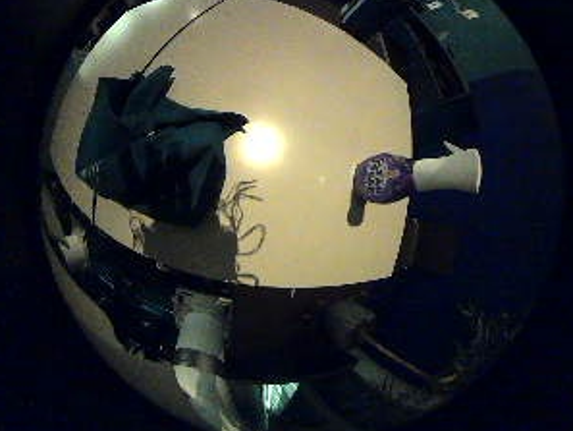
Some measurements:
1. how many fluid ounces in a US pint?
16 US fl oz
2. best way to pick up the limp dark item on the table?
Pinch a raised fold, lift slowly, watch for loose strings
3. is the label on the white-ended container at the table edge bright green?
No, it's purple
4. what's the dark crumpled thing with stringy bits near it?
Looks like a dark fabric bag or cloth
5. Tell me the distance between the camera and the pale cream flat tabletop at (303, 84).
236 millimeters
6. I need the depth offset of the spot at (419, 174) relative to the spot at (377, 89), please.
-138 millimeters
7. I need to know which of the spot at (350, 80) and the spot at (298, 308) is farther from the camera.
The spot at (298, 308)
